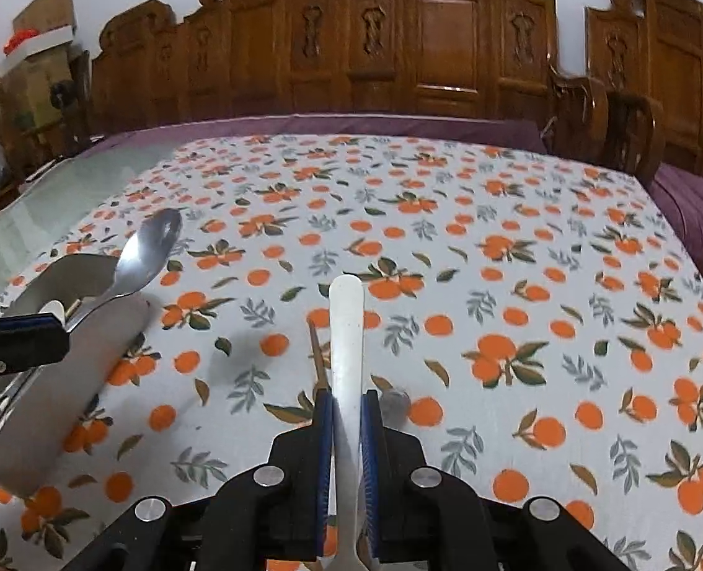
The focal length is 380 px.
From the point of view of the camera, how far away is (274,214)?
0.418 meters

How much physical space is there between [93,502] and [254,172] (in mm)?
468

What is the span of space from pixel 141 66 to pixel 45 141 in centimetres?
60.7

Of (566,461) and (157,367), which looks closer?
(566,461)

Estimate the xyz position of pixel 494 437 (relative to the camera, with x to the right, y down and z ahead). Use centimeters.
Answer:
(8.3, 8.7, 19.8)

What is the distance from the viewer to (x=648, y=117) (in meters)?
0.502

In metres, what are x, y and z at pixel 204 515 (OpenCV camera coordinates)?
(-0.029, 0.045, 0.062)

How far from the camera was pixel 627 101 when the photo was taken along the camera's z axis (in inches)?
22.72

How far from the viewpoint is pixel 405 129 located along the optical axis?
0.989 meters

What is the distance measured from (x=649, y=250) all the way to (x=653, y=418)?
0.237 metres

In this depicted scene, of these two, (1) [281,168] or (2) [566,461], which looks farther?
(1) [281,168]

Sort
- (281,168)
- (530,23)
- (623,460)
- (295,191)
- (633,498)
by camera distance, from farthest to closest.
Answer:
(530,23) > (281,168) > (295,191) > (623,460) > (633,498)

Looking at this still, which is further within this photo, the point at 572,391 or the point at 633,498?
the point at 572,391

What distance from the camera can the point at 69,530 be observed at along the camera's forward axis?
149 mm

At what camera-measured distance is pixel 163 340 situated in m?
0.277

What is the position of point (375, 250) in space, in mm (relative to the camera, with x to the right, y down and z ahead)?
(22, -32, 348)

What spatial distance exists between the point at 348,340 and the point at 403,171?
1.297ft

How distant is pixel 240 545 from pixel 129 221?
0.510 m

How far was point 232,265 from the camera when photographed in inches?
13.50

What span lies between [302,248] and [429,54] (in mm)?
1027

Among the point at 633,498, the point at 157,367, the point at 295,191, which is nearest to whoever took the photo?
the point at 633,498

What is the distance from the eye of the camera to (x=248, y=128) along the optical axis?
1147mm

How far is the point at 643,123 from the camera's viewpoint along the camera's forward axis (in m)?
0.533
